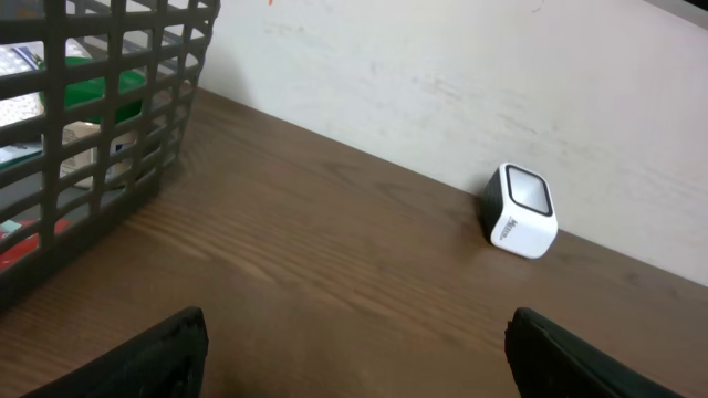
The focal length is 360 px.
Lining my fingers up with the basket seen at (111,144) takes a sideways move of 6.1 in to the left.
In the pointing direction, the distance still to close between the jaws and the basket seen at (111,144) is 5.8 in.
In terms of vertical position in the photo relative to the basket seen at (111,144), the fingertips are further down.
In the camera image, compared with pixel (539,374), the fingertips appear higher.
